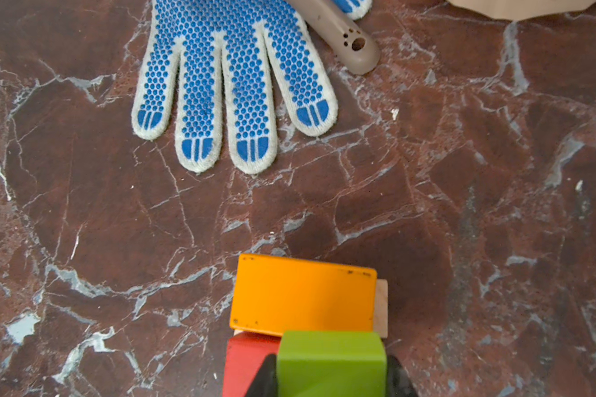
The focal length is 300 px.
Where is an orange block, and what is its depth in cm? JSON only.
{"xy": [291, 295], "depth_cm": 12.3}
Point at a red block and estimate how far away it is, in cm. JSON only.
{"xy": [249, 347], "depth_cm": 12.1}
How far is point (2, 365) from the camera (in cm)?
17.9
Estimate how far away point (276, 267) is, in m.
0.126
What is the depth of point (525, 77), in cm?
17.2
